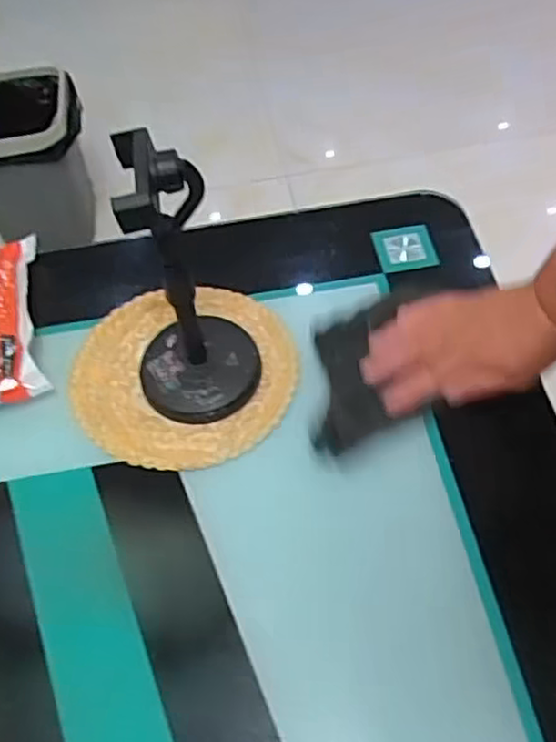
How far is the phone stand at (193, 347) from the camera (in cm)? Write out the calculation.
Edge pixels: (143, 127), (193, 425)
Real size ≈ 22.8 cm
Apparent size = √((193 - 143)² + (425 - 127)²) = 302 px
Focal length ≈ 680 px
Distance from the camera = focal length · real size / apparent size = 680 · 22.8 / 302 = 51.3 cm
